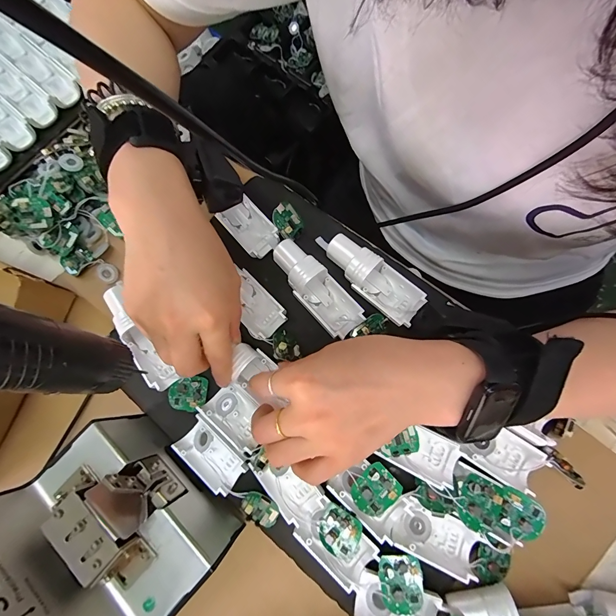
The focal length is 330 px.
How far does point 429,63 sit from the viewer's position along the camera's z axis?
219mm

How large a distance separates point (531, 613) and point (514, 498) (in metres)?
0.088

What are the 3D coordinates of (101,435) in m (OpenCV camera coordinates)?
(-0.140, 0.086, 0.226)

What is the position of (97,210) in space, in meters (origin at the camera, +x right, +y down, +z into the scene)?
(-0.214, -0.099, 0.340)

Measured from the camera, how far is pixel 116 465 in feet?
0.722

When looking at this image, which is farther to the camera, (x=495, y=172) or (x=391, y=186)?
(x=391, y=186)

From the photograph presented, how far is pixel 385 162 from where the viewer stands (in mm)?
319

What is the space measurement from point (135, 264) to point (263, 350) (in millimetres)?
117

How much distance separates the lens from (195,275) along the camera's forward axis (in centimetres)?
21.0

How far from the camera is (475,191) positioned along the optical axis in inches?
10.23

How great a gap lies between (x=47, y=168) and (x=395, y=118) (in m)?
0.335

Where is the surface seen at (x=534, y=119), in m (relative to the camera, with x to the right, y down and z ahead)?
(0.139, -0.116, 0.206)

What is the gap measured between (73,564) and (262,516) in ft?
0.396

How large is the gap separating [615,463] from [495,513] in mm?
120

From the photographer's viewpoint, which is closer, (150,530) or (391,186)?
(150,530)

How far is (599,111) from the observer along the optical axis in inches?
7.12

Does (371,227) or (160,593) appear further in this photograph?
(371,227)

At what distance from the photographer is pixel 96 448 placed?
8.84 inches

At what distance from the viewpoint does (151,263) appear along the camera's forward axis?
0.206 meters

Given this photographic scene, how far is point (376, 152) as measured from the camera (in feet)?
1.042

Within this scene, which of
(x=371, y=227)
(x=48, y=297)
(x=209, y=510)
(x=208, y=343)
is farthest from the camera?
(x=371, y=227)

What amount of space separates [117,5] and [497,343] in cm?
35.8

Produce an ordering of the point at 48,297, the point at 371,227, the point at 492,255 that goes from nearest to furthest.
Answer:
the point at 48,297 → the point at 492,255 → the point at 371,227
